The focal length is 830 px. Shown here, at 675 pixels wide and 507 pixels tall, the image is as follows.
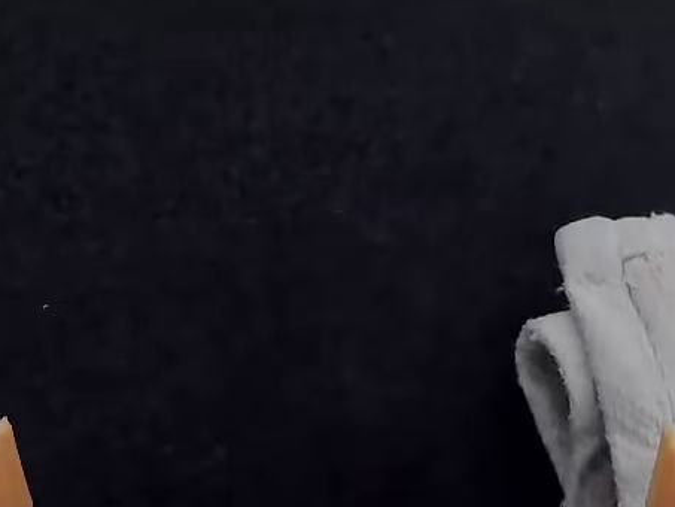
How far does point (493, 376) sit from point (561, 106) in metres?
0.077

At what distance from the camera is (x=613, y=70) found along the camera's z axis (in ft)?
0.704

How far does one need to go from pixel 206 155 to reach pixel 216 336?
0.043 metres

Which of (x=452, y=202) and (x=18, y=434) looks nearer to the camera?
(x=18, y=434)

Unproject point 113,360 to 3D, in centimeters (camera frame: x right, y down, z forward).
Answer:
(-4.6, 2.1, 16.2)

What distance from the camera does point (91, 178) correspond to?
0.178m

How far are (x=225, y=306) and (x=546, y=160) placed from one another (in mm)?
87

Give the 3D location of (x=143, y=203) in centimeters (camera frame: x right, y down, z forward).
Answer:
(-4.3, -1.1, 17.7)

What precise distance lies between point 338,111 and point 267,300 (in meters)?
0.051

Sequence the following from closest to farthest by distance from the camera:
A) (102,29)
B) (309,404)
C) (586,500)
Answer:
(586,500)
(309,404)
(102,29)

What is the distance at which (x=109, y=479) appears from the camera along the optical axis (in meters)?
0.152

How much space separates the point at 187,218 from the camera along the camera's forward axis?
17.7 centimetres

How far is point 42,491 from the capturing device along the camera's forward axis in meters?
0.148

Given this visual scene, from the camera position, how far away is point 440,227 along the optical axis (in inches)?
7.29

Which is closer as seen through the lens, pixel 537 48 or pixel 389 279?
pixel 389 279

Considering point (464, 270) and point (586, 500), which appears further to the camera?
point (464, 270)

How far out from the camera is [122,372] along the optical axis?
161 millimetres

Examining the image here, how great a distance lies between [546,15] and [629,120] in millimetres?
39

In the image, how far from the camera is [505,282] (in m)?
0.182

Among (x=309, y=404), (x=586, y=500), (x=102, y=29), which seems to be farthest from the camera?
(x=102, y=29)

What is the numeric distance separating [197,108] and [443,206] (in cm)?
6.2

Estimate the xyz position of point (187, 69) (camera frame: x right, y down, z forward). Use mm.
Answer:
(-37, -45, 194)

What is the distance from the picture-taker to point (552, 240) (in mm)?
188
